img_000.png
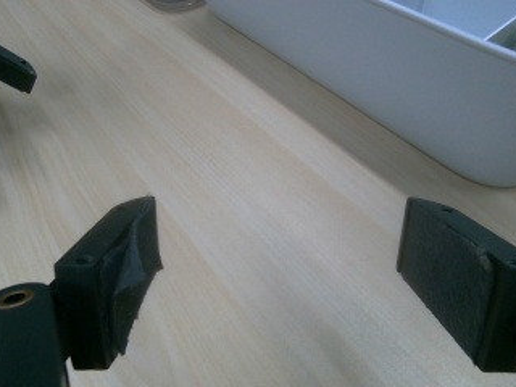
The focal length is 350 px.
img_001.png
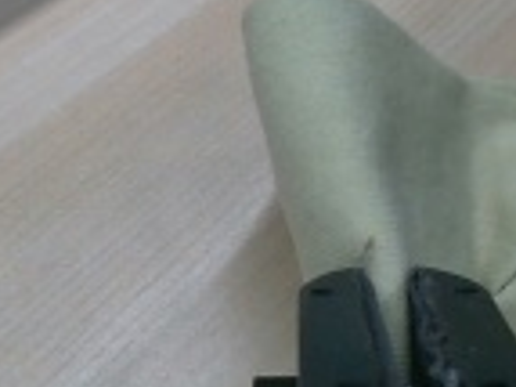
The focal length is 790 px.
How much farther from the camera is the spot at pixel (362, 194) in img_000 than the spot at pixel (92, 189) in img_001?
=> 3.4 centimeters
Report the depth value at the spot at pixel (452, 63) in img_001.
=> ~18.9 centimeters
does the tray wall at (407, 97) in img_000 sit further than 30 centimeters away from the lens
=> No
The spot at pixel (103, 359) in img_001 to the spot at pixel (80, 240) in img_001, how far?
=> ~2.5 centimeters
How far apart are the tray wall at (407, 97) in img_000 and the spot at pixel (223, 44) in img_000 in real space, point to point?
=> ~16.5 centimeters
